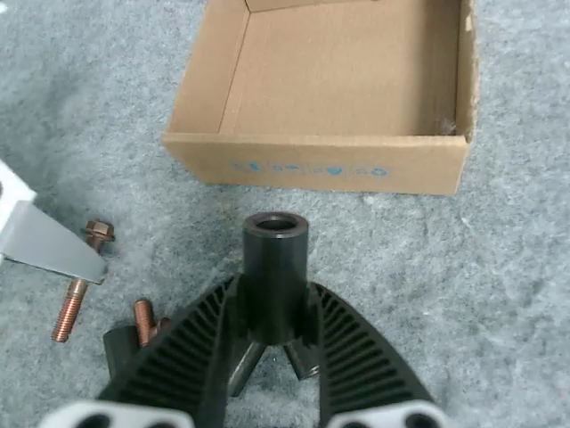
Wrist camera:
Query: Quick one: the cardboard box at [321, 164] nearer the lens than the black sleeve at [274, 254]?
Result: Nope
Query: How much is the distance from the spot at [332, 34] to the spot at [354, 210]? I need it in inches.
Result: Around 5.1 in
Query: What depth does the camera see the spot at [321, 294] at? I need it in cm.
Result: Around 12.3 cm
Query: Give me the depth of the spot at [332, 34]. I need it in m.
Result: Around 0.274 m
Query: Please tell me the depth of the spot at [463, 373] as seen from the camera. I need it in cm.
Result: Around 17.9 cm
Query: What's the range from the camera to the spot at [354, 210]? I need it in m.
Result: Around 0.224 m
